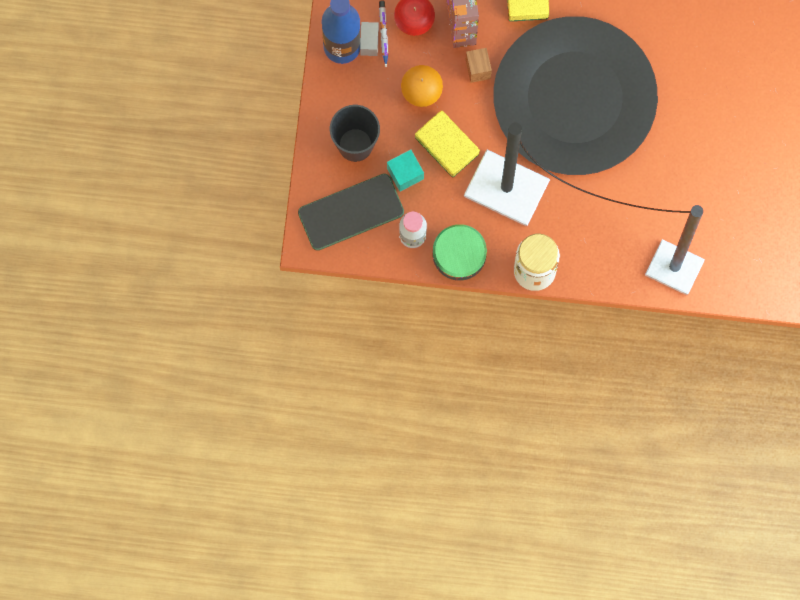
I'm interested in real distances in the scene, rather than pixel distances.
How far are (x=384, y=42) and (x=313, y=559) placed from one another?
99.4 centimetres

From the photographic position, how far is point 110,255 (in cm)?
585.0

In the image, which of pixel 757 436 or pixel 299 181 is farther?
pixel 757 436

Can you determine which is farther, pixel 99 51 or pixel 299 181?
pixel 99 51

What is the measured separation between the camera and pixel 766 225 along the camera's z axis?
5.22m

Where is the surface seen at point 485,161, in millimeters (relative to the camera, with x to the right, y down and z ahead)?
(135, -219, 5221)

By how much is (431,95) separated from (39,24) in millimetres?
1025

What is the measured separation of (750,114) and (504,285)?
19.00 inches

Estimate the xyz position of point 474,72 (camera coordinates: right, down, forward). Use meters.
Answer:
(0.118, -0.360, 5.215)

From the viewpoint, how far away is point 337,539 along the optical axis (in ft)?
18.86

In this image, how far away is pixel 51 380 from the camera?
5.80m

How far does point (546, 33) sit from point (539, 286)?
0.42 meters

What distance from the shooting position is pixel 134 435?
227.73 inches

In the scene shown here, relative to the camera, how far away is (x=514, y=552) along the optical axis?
5745mm

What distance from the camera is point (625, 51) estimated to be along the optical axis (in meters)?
5.26

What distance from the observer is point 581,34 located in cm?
526.8

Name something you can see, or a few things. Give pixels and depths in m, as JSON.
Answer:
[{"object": "bottle", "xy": [341, 32], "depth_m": 5.117}, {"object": "block", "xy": [478, 65], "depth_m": 5.217}]
